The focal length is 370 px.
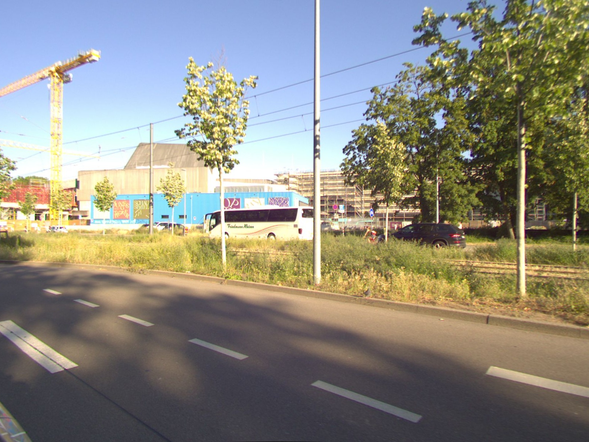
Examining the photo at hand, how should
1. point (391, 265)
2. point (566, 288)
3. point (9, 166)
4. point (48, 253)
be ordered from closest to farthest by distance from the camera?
point (566, 288)
point (391, 265)
point (48, 253)
point (9, 166)

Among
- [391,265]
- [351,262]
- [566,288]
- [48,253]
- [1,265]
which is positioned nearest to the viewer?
[566,288]

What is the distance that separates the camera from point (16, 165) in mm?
20845

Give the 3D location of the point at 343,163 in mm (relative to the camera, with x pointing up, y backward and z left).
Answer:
(4912, -32500, -4296)

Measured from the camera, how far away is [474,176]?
3608cm

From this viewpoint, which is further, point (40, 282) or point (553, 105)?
point (40, 282)

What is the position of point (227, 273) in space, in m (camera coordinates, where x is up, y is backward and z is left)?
(-1.36, -9.68, 1.78)

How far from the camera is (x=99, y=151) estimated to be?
28011 mm

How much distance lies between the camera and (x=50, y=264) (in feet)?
43.9

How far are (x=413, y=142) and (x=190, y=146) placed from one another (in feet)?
72.3

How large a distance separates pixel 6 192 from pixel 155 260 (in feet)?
52.5

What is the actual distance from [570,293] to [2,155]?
26.3 m

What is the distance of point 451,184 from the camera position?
2851 cm

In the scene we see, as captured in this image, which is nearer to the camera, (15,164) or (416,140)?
(15,164)

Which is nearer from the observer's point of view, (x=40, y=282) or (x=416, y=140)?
(x=40, y=282)

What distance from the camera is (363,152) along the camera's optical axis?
34765mm

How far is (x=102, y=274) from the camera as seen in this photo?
11.0 metres

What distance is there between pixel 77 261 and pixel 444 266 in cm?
1267

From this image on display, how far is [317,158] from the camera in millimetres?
7991

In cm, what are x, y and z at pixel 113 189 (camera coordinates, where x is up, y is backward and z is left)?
(320, -3709, 1864)

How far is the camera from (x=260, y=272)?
8902mm

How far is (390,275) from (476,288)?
161 cm

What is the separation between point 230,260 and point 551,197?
129ft
